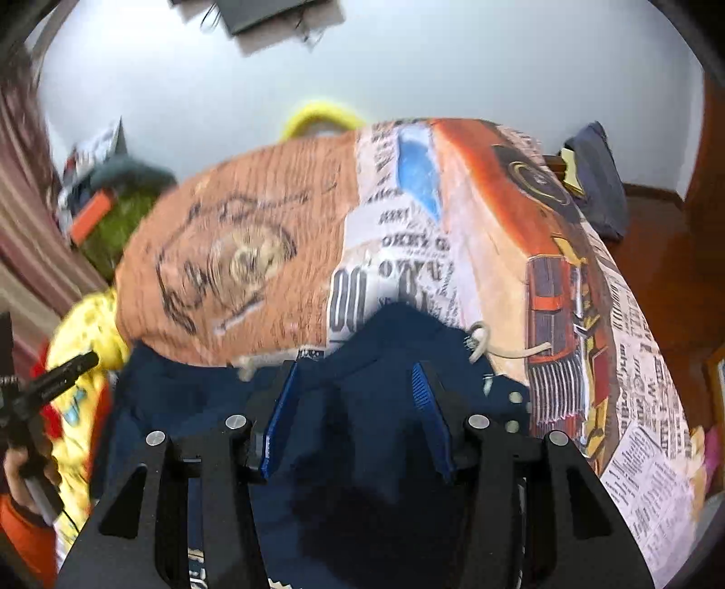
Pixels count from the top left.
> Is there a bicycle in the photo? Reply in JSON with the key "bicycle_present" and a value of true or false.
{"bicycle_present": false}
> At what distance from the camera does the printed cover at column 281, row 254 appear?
Depth: 0.359 m.
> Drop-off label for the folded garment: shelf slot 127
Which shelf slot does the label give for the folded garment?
The label gives shelf slot 127.
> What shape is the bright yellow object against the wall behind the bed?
It is a curved arch.
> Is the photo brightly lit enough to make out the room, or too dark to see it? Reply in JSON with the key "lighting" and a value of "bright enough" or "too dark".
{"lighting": "bright enough"}
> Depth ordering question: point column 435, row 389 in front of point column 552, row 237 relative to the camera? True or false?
True.
